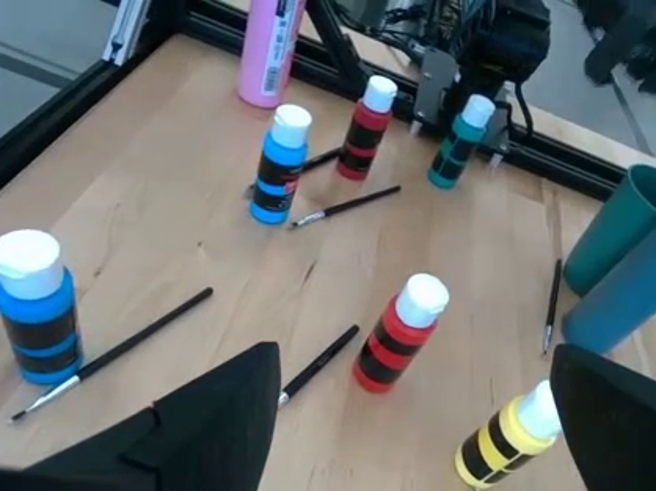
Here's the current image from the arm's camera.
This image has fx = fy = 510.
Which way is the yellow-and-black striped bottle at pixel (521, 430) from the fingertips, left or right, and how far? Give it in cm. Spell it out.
Seven centimetres to the right.

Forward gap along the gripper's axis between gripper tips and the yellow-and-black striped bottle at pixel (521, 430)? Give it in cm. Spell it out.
Fifteen centimetres.

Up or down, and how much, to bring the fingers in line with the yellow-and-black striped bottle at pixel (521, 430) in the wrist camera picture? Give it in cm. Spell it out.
Thirteen centimetres down.

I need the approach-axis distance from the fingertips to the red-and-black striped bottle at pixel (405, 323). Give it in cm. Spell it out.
Nineteen centimetres.

